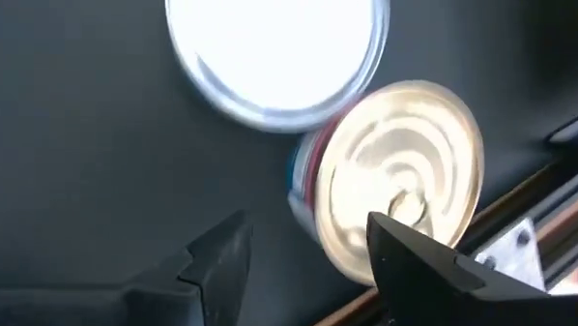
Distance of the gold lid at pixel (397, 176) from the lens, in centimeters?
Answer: 13.3 centimeters or so.
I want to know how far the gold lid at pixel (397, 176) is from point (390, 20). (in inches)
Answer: roughly 3.4 inches
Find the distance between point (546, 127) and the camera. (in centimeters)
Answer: It's about 22.3 centimeters away.
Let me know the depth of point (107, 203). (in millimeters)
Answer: Estimated at 133 millimeters.
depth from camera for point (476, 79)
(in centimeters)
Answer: 19.4 centimeters from the camera.
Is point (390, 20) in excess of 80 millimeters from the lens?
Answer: Yes
